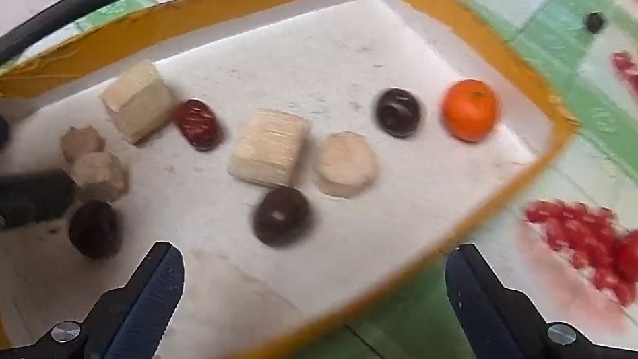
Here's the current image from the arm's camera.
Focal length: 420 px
To close the gap between the beige sugarcane chunk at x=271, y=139 and the dark round fruit at x=96, y=224 by moving only the dark round fruit at x=96, y=224, which way should the arm slide it in the image, left or right? Return JSON.
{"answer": "right"}

After swapping the positions of the dark round fruit at x=96, y=224 and the red date in an editor, which side of the dark round fruit at x=96, y=224 is the red date on, right or left? Return JSON.
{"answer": "left"}

Which side edge of the frame is the red date closest to: right or left? Return JSON.
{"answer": "left"}

